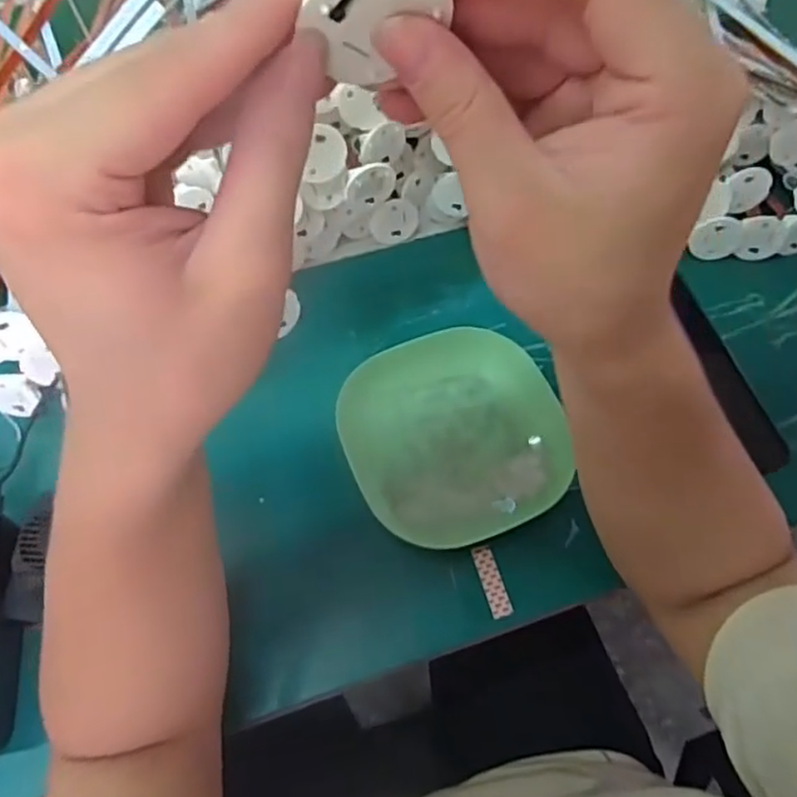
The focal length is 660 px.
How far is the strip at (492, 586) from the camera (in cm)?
41.3
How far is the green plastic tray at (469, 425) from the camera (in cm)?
44.4
